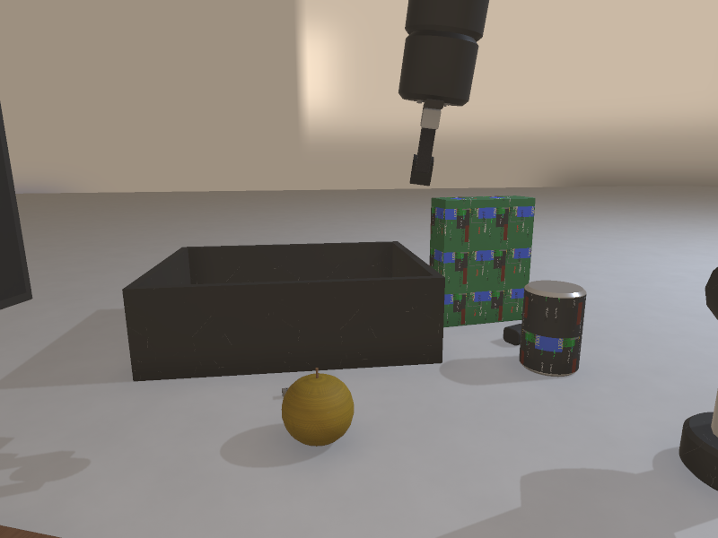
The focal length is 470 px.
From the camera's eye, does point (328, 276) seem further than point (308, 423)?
Yes

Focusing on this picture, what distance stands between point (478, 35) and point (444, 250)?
40.1cm

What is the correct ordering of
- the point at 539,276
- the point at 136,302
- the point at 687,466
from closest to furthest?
the point at 687,466
the point at 136,302
the point at 539,276

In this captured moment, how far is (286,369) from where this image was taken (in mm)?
608

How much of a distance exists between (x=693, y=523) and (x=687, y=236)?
1.704 meters

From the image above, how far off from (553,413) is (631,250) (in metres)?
1.154

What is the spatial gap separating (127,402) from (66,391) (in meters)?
0.091

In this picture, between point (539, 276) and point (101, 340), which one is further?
point (539, 276)

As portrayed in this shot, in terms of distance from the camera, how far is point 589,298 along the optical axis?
93.8 cm

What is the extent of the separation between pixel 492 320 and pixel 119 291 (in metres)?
0.772

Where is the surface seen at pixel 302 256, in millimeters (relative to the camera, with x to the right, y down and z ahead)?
(-106, -23, 869)

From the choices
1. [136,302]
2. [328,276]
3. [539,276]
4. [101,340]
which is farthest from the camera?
[539,276]

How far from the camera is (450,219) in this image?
73.5 centimetres

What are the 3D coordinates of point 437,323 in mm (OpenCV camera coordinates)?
(105, 72, 621)

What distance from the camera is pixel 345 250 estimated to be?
877mm

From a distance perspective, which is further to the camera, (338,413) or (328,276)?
(328,276)

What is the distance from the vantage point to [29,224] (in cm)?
217.8

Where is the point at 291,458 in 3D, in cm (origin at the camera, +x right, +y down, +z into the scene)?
(-6.3, 17.5, 43.0)

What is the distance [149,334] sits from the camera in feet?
1.889

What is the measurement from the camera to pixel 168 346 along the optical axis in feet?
1.909

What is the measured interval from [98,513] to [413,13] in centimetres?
46.7

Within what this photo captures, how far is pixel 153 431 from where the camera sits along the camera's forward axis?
475 millimetres

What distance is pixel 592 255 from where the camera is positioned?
1364 millimetres
